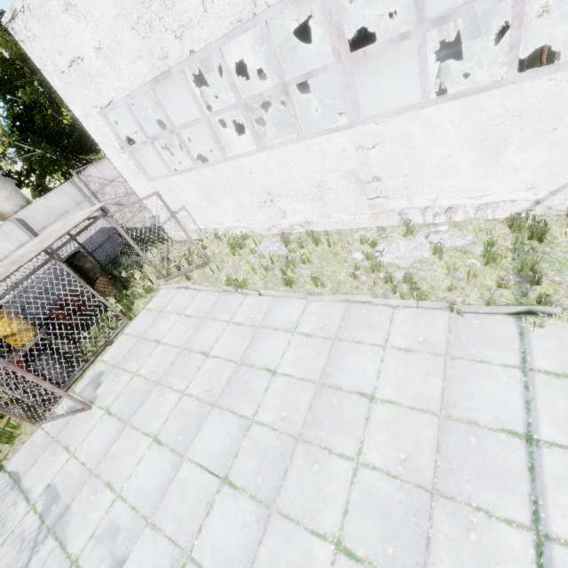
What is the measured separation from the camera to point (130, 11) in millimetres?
6488

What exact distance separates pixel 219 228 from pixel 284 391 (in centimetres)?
739

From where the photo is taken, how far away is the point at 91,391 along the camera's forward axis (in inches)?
301

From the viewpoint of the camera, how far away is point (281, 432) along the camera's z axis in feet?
16.1

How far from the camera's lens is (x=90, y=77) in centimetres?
828

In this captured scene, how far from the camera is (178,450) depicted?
5.43m

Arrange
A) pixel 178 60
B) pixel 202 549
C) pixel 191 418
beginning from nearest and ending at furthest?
1. pixel 202 549
2. pixel 191 418
3. pixel 178 60

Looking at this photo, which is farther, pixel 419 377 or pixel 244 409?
pixel 244 409

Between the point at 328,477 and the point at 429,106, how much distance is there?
22.3ft

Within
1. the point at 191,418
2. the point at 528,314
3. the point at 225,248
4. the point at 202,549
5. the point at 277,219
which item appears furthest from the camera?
the point at 225,248

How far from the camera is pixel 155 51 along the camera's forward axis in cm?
691

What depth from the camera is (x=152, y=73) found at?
24.2ft

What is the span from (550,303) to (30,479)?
10833 mm

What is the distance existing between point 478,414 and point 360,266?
3.82 m

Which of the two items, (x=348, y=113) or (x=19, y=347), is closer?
(x=348, y=113)

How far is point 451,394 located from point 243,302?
17.2 feet

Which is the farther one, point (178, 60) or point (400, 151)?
point (178, 60)

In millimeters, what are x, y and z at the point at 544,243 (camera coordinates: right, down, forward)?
(5102, -791, 5562)

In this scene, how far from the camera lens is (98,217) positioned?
850cm

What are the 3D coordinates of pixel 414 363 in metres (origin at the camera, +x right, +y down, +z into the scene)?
(2.22, 1.36, 4.86)

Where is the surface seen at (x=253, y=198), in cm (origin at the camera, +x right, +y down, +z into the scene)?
(-98, -275, 912)

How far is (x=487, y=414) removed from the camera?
13.1 ft

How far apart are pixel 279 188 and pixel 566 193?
6.46 meters
